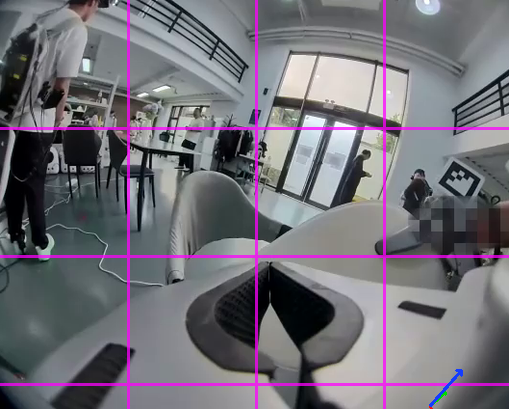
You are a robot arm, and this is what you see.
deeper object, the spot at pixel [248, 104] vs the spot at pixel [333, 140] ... The spot at pixel [248, 104].
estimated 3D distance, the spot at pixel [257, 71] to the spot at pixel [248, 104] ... 1.1 meters.
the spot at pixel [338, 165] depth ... 3.1 meters.
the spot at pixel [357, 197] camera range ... 3.0 meters.
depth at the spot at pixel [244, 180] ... 3.6 meters.
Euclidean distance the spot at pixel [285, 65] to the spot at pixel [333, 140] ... 2.6 meters.
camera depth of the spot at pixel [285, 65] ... 3.0 meters.
